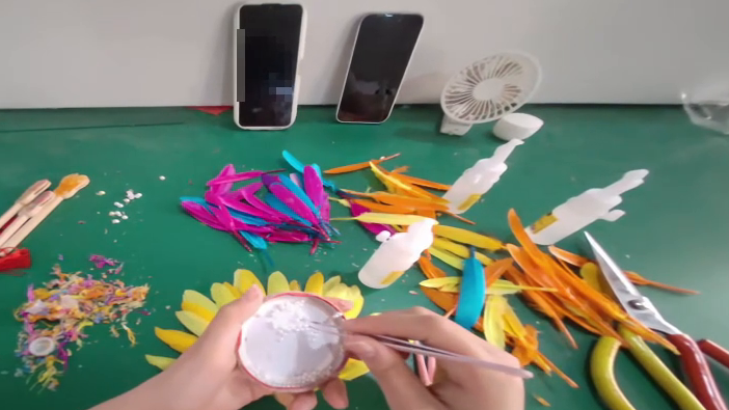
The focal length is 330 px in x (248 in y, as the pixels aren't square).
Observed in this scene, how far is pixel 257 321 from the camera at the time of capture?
0.565 feet

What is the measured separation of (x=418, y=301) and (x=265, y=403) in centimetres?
16.9

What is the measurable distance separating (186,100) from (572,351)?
0.590 metres

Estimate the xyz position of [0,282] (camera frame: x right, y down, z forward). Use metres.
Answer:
(-0.313, 0.082, 0.200)

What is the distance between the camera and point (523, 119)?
1.919 feet

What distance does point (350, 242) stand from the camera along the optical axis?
34.7cm

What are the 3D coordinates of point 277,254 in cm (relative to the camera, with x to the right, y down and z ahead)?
(-7.6, 5.9, 30.9)

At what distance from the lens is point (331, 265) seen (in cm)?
31.6

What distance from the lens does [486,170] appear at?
0.375m

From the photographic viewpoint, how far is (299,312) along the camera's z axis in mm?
189

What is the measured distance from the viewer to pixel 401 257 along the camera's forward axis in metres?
0.267

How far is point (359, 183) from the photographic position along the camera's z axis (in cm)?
42.8

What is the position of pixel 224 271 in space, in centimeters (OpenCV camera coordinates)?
(-11.9, 7.5, 27.8)

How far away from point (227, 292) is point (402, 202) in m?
0.229

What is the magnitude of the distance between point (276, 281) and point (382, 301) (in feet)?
0.303

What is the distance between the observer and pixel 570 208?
38.3cm
